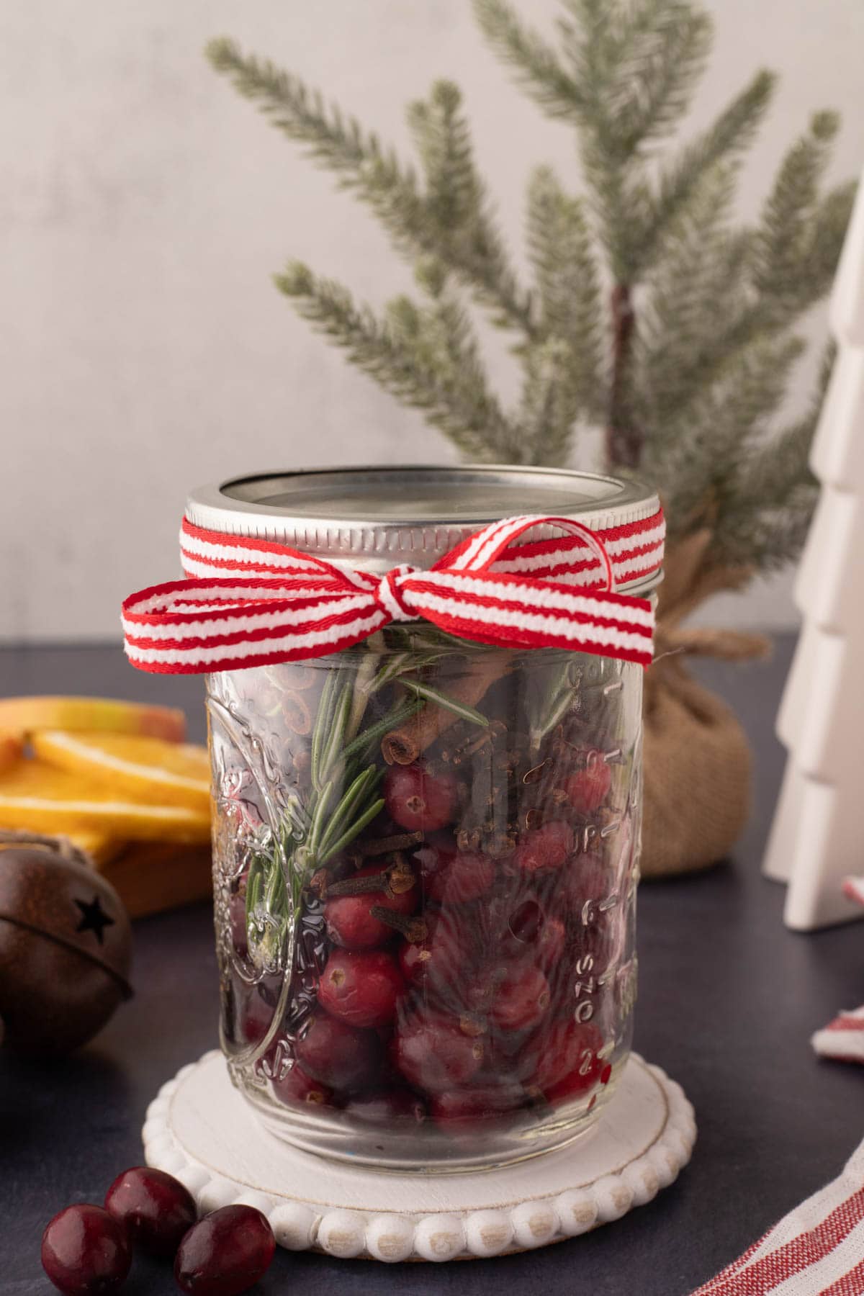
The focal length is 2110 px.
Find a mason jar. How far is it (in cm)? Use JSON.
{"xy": [430, 836], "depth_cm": 37.7}
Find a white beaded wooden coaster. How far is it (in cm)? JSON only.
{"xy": [419, 1200], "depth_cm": 38.9}
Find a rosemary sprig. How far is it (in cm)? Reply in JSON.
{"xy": [319, 811], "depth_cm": 38.4}
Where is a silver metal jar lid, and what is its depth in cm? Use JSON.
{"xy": [408, 507], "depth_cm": 41.7}
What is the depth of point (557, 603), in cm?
36.2
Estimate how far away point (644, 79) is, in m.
0.563
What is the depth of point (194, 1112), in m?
0.424
